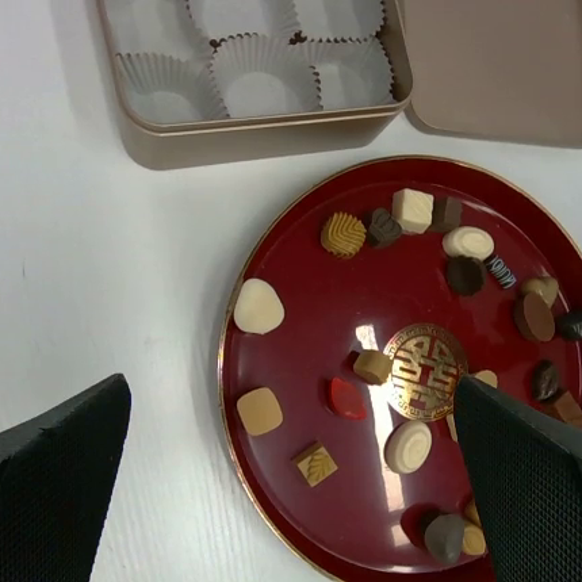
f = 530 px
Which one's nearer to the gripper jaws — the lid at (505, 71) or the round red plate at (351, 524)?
the round red plate
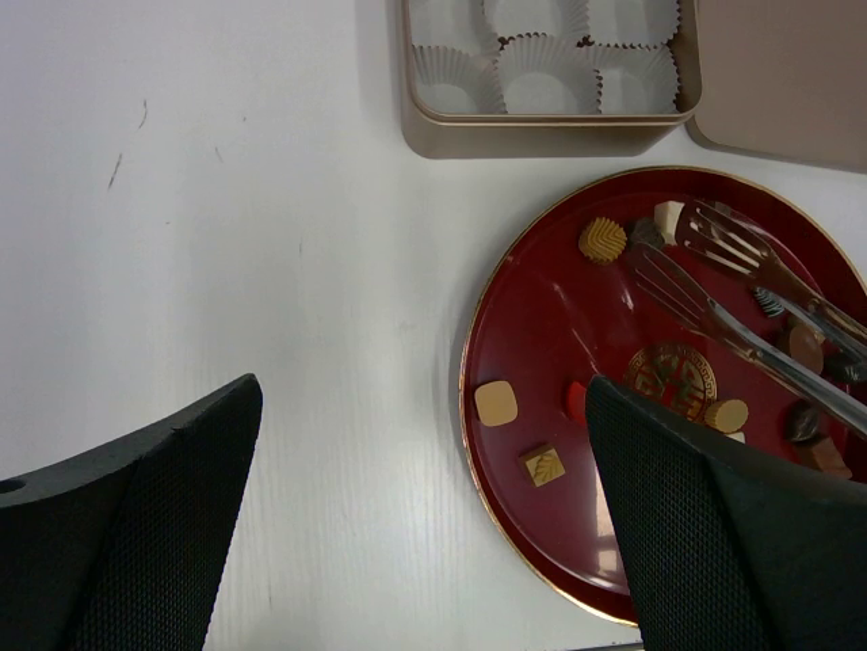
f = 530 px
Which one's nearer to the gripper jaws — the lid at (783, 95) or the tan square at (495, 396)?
the tan square
